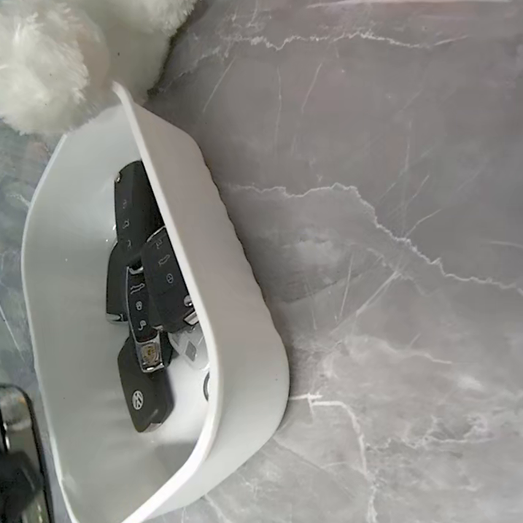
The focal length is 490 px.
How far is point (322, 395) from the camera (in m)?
0.252
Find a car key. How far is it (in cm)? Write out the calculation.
Position in the image: (174, 314)
Edge pixels: (148, 239), (180, 331)
Apparent span = sqrt((180 - 148)**2 + (331 - 239)**2) = 97 px
Actual span ~ 5.7 cm
Distance = focal length * actual span / apparent span = 490 * 5.7 / 97 = 28.8 cm
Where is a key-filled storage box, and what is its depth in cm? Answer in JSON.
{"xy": [125, 473], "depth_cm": 32.2}
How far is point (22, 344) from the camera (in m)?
0.518
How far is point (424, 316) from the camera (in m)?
0.219
